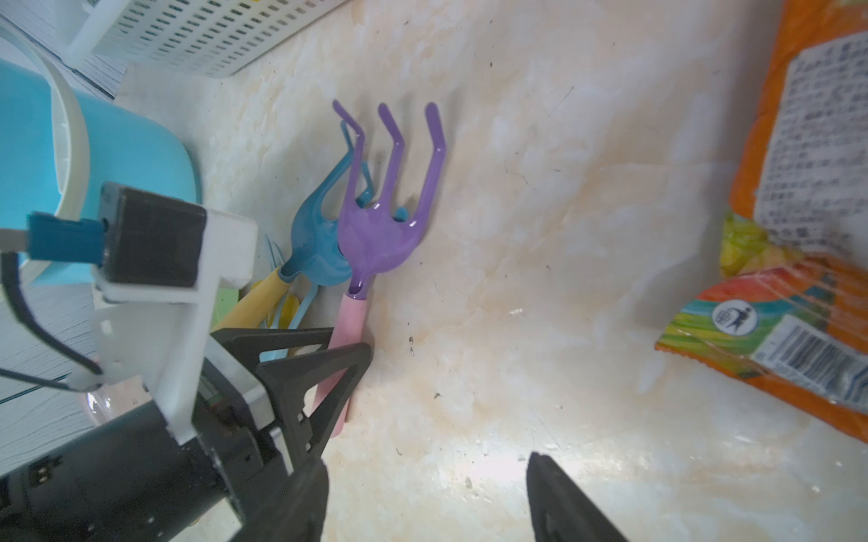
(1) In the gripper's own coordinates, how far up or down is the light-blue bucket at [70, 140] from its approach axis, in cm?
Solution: up 7.9
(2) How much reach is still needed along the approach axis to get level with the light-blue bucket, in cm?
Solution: 18.2
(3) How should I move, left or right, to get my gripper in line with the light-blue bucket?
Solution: left
